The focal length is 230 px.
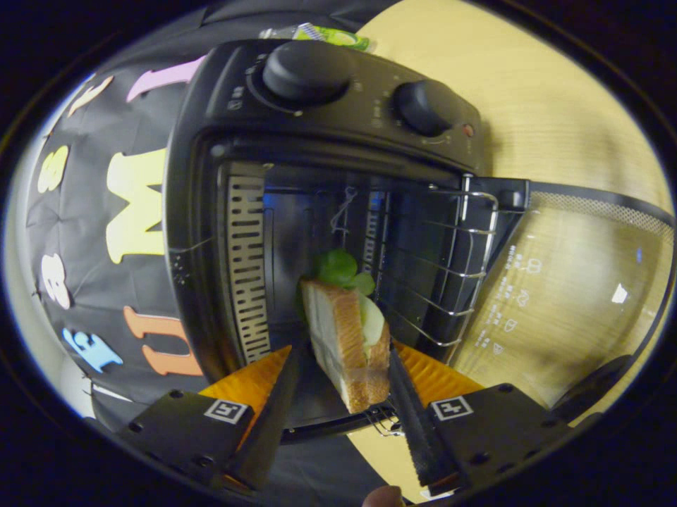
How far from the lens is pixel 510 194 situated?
10.2 centimetres

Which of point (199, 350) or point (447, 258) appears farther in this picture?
point (447, 258)

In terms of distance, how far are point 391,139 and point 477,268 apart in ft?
0.361

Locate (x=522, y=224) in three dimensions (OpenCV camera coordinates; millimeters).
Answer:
(134, -25, 124)

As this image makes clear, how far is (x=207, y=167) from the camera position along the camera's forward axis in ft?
0.250

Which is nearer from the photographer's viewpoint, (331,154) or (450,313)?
(331,154)

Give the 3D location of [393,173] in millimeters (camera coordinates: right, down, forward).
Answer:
(30, -51, 117)

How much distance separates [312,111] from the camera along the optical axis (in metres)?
0.079

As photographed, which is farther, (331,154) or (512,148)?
(512,148)

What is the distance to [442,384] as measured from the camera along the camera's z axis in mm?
80

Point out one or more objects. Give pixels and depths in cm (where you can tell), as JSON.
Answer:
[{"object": "pale wooden table", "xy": [541, 105]}, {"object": "smaller", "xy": [426, 105], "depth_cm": 8.4}, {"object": "larger", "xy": [308, 70]}]

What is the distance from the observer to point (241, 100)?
0.066 metres

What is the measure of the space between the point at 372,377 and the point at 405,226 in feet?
0.496

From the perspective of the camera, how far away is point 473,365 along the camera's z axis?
0.503 ft

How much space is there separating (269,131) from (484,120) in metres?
0.183

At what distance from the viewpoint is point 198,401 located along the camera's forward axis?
5.6cm

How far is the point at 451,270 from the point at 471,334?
0.248 feet

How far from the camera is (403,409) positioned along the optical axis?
0.237ft
